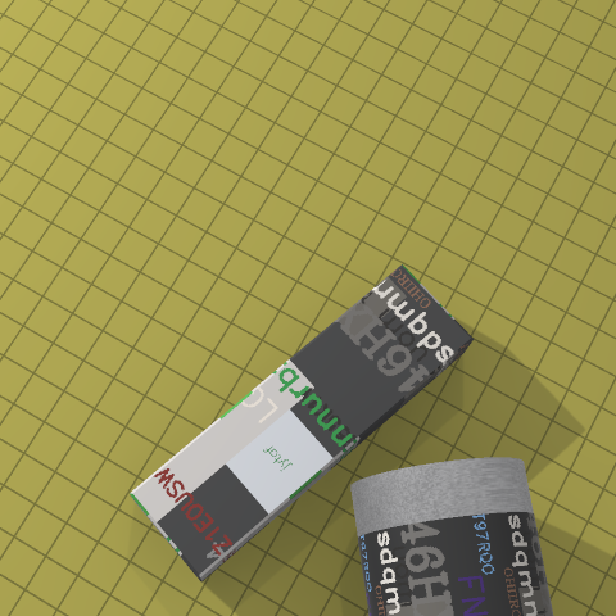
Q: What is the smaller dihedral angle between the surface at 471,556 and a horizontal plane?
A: ~2 deg
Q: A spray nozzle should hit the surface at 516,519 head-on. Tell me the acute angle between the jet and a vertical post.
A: ~40 deg
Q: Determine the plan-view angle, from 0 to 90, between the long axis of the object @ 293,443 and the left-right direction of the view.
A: ~42 deg
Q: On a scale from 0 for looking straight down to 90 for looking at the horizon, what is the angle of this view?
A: ~18 deg
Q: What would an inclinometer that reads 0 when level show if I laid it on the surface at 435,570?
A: ~21 deg
